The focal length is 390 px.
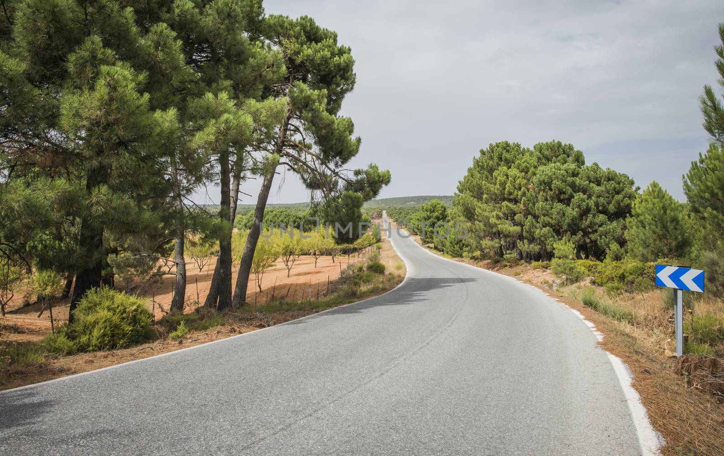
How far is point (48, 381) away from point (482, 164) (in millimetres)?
35974

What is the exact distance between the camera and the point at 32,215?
5293mm

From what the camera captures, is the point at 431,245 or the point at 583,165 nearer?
the point at 583,165

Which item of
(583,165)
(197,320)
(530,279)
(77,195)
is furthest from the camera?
(583,165)

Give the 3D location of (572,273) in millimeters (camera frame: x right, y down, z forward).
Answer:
(10000, 2153, 18344)

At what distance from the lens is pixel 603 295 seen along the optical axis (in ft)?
48.7

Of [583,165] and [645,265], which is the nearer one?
[645,265]

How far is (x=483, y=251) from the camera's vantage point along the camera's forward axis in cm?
3697

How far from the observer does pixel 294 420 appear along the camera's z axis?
3387 mm

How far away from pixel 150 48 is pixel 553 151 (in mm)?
32849

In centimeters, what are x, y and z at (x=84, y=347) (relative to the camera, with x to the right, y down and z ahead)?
(-447, 193, 621)

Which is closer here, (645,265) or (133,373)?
(133,373)

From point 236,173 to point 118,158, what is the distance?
3204 mm

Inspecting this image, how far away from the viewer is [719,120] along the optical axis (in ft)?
21.7

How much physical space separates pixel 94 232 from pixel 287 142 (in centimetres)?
752

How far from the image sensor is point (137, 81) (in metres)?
6.27

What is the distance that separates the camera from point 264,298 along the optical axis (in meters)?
24.3

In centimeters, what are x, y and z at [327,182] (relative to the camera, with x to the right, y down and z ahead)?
(-123, -164, 1384)

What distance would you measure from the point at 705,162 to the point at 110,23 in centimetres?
1228

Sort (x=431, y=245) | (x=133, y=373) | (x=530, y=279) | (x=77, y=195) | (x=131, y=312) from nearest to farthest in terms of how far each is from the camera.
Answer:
(x=133, y=373) → (x=77, y=195) → (x=131, y=312) → (x=530, y=279) → (x=431, y=245)

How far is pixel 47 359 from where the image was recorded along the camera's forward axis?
18.2 feet

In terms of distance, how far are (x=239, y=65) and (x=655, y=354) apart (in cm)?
1079

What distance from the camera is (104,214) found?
6086mm
